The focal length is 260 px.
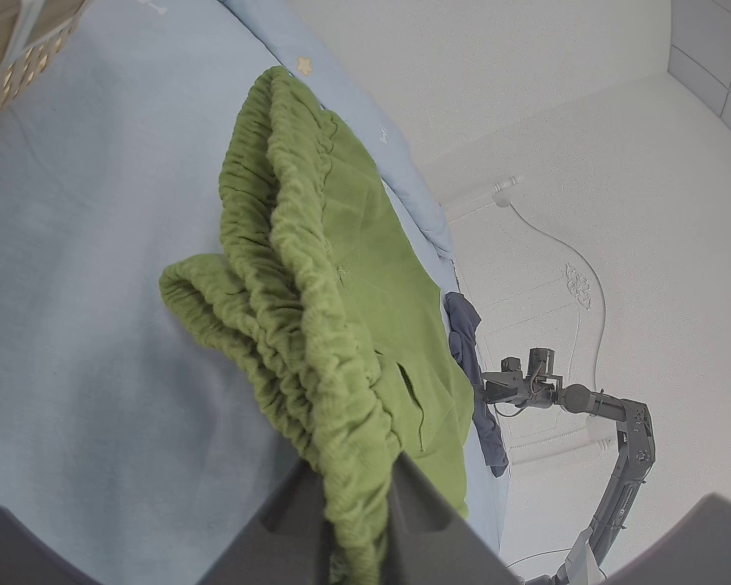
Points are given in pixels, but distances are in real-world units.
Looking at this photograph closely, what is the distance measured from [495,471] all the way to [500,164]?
1641 millimetres

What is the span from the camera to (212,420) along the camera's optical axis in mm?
85

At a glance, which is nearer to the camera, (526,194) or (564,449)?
(564,449)

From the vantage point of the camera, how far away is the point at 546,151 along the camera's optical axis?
130.2 centimetres

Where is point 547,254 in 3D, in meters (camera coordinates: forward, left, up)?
(1.114, -0.891, 0.191)

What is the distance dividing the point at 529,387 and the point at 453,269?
829mm

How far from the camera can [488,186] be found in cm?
140.1

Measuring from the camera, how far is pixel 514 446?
932mm

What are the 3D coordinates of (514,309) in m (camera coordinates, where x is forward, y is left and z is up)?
(1.126, -0.700, -0.076)

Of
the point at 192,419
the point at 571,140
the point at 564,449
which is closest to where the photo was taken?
the point at 192,419

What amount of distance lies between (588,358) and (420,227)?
3.024 feet

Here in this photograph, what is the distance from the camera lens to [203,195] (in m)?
0.122

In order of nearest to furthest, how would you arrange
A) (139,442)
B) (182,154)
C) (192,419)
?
(139,442)
(192,419)
(182,154)

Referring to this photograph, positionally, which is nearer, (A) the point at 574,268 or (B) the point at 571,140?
(A) the point at 574,268

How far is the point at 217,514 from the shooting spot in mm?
68

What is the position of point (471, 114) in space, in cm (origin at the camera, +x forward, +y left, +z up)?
(145.8, -70.5, 118.4)

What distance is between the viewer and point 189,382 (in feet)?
0.273

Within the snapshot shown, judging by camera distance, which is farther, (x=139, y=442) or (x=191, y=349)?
(x=191, y=349)

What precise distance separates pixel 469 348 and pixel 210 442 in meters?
0.590

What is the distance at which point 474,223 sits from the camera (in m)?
1.378

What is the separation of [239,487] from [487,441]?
1.982 ft

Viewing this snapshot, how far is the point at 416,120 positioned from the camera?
1.472 m

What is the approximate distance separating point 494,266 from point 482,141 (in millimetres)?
1003
